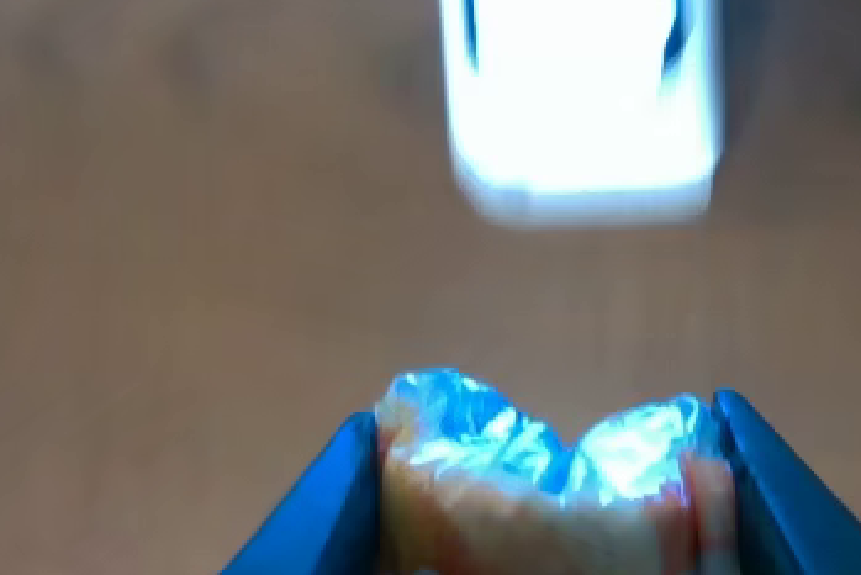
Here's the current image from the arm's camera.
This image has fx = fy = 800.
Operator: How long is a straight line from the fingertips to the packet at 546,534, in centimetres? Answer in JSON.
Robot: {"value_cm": 2.3}
